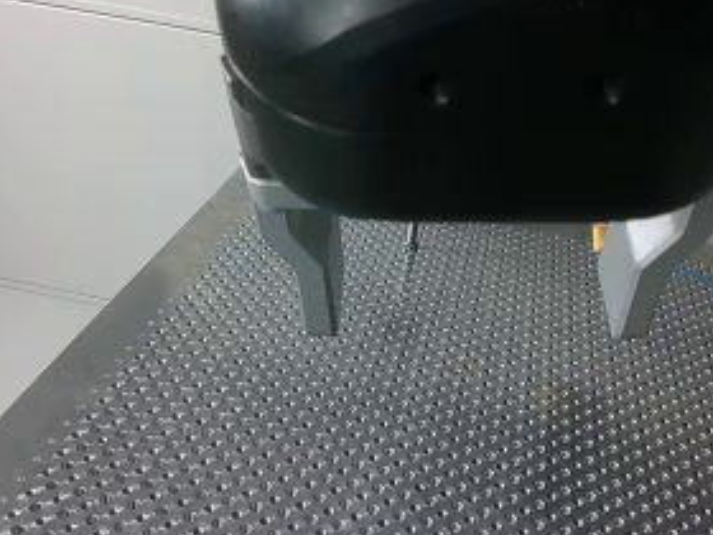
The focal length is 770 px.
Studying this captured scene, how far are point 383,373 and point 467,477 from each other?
0.447 feet

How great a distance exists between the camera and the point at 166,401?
2.103ft

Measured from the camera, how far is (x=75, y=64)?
1586mm

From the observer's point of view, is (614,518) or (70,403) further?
(70,403)

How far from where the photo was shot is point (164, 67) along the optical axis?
5.068 feet

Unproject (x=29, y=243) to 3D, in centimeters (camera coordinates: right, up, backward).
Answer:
(-74.4, 5.5, -184.1)

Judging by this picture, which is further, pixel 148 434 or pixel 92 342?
pixel 92 342

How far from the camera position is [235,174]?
101.7 centimetres

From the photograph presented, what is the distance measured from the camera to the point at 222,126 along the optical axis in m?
1.58

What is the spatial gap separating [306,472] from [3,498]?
205mm

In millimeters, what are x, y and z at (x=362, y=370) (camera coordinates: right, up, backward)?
(6, -93, -694)

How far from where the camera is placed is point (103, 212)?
175.3 centimetres

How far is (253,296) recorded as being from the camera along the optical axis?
2.559 ft

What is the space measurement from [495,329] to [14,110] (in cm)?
129.6

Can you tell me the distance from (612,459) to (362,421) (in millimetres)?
208

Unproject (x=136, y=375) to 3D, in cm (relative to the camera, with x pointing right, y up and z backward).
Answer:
(-18.3, -9.1, -66.5)

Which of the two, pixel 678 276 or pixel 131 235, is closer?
pixel 678 276

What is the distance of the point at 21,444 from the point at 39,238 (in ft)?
4.40

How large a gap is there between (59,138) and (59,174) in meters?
0.09

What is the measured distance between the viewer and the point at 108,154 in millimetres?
1672

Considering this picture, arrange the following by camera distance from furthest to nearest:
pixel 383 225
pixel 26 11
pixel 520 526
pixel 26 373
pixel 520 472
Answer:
1. pixel 26 373
2. pixel 26 11
3. pixel 383 225
4. pixel 520 472
5. pixel 520 526

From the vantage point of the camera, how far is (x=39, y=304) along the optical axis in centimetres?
190.4

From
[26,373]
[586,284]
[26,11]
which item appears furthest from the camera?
[26,373]
